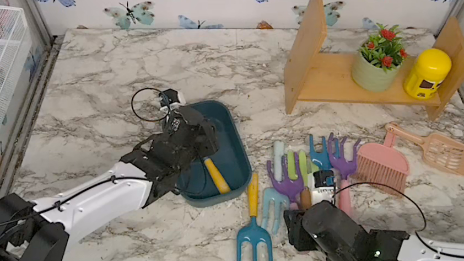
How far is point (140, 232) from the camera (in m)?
0.878
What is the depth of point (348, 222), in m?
0.647
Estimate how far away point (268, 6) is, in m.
1.196
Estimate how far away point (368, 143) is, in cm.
100.8
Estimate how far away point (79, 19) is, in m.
1.215
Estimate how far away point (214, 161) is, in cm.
95.2
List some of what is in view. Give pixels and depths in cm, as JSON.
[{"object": "teal fork yellow handle", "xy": [254, 235], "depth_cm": 85.2}, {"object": "teal shovel yellow handle", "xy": [222, 187], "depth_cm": 91.3}, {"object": "wooden shelf", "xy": [312, 75], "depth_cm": 104.7}, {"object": "potted red flower plant", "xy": [380, 58], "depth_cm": 92.1}, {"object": "pink dustpan scoop", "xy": [455, 157], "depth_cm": 98.2}, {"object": "yellow plastic jar", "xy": [433, 66], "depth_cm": 92.3}]
